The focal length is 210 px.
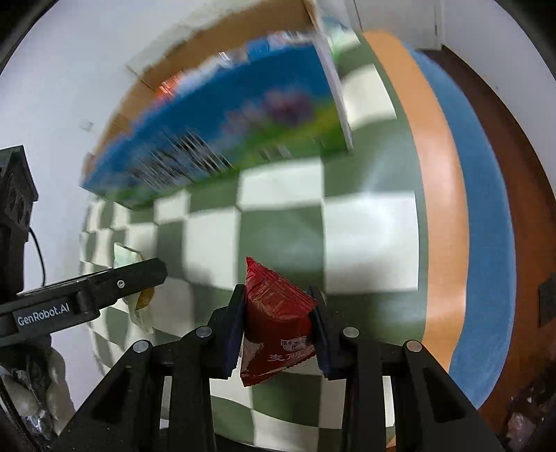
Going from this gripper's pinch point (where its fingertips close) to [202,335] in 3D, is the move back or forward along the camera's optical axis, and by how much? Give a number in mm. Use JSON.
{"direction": "back", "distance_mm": 59}

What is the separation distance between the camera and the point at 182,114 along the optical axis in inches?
5.39

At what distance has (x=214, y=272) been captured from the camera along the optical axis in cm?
20.4

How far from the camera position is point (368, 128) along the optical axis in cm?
15.8

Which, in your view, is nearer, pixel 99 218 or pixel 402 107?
pixel 402 107

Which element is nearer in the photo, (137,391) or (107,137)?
(137,391)

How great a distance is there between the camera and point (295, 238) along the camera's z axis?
6.80 inches

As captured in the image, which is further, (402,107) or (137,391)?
(402,107)

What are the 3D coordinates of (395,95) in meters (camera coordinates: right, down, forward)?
(0.113, -0.132, 0.147)

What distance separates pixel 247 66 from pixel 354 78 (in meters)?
0.133

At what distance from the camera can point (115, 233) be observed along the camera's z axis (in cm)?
31.4

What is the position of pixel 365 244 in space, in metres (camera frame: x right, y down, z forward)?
(0.066, 0.007, 0.149)

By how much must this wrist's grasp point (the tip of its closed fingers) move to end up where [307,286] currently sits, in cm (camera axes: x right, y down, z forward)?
(2.3, 0.4, 3.5)

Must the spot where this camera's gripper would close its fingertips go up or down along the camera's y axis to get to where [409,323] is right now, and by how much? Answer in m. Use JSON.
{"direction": "down", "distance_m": 0.030}

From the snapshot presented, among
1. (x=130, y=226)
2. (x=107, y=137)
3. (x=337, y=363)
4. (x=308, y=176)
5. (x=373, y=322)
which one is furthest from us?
(x=130, y=226)

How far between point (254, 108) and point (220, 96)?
0.086ft

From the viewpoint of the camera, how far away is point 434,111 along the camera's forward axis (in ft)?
0.419

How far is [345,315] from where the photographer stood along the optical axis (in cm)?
14.9

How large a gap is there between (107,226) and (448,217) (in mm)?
510

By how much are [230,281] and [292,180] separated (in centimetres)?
10.7

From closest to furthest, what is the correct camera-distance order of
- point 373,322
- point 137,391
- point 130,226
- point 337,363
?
1. point 137,391
2. point 337,363
3. point 373,322
4. point 130,226

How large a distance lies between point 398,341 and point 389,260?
64mm

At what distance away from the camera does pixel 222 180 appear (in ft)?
0.709

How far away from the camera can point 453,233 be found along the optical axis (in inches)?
4.85

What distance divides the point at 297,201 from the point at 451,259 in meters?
0.136

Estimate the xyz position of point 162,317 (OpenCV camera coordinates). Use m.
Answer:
(-0.144, 0.105, 0.231)

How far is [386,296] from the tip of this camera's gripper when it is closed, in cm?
8.2
